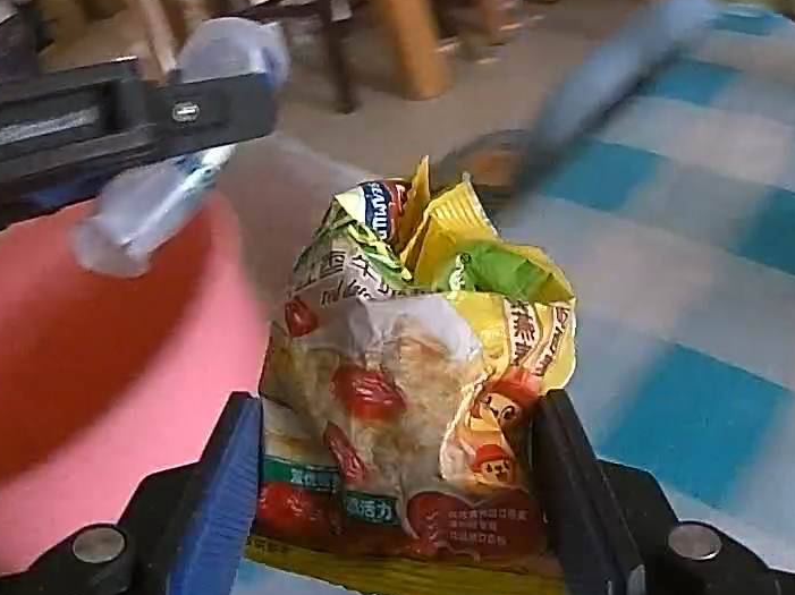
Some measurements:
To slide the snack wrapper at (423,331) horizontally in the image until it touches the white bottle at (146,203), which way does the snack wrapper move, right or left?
left
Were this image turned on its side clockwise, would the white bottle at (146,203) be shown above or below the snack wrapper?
above
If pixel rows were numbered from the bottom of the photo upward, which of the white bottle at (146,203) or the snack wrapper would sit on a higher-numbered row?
the white bottle
